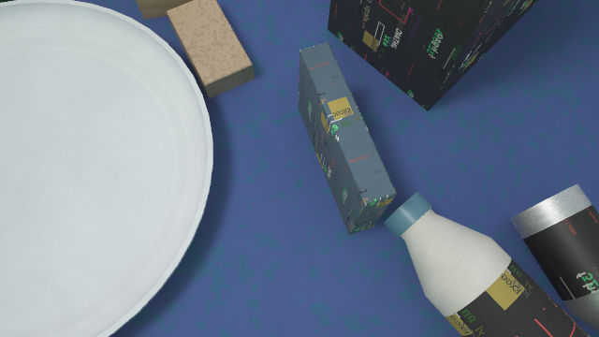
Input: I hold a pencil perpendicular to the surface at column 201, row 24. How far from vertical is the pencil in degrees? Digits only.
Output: 0
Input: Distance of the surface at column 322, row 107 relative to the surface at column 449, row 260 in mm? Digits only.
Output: 115
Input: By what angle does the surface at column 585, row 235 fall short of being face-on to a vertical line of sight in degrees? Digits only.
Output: 9
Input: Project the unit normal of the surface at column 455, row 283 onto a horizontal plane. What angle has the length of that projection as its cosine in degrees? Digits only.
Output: 54
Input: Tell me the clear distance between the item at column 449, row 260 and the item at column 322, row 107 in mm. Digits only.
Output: 4
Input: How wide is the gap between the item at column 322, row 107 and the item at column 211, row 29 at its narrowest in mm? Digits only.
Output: 42
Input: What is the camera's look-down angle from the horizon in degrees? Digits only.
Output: 70
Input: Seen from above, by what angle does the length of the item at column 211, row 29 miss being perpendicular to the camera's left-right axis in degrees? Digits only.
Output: 30
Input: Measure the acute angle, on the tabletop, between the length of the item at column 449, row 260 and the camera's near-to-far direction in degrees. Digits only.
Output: 43
